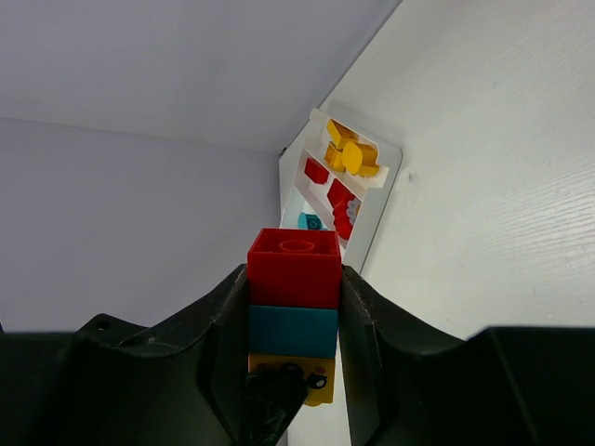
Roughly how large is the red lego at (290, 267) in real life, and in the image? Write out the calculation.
Real size: about 3.2 cm
Edge pixels: (247, 266), (340, 270)
Size in the image = sqrt((340 - 247)^2 + (270 - 266)^2) = 93 px
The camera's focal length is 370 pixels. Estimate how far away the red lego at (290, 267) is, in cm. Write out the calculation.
Distance = focal length * real size / size in the image = 370 * 3.2 / 93 = 12.7 cm
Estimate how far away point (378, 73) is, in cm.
54.9
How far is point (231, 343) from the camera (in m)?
0.096
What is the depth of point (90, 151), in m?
0.826
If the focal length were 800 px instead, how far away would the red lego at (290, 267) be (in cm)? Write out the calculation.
Distance = focal length * real size / size in the image = 800 * 3.2 / 93 = 27.5 cm
